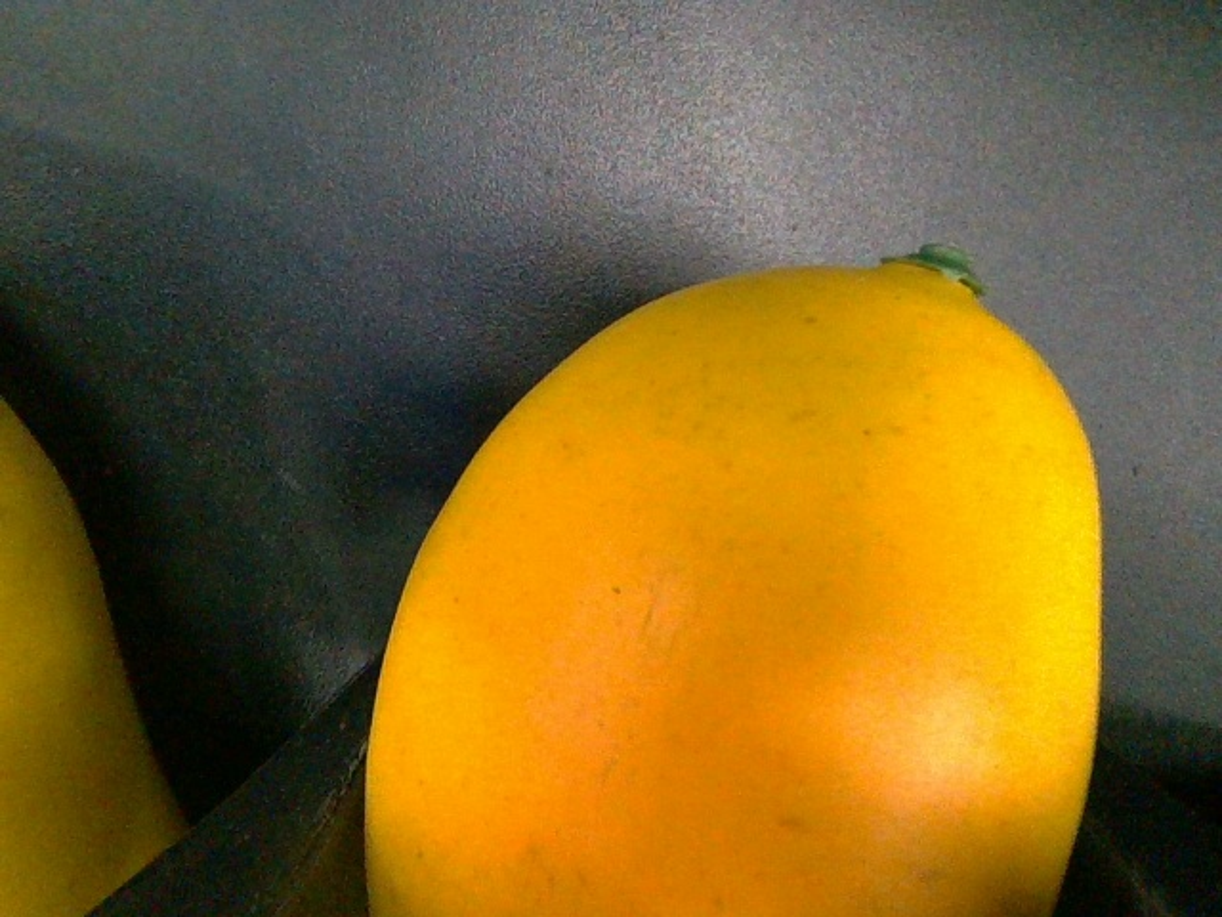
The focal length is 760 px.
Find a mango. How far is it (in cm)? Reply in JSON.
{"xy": [764, 595], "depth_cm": 5.4}
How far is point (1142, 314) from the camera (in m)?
0.092
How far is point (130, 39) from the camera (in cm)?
8.7
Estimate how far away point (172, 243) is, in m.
0.093
